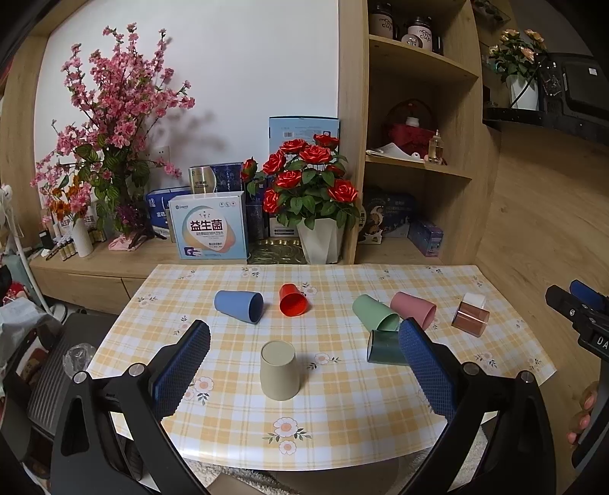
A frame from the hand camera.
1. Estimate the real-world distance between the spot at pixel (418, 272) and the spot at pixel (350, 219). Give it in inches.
12.7
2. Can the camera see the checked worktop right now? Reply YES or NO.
YES
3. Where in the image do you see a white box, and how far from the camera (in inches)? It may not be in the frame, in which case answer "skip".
(209, 227), 30.8 in
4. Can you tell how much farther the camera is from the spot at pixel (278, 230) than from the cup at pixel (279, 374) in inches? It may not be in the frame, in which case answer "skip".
26.7
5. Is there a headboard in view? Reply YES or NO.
NO
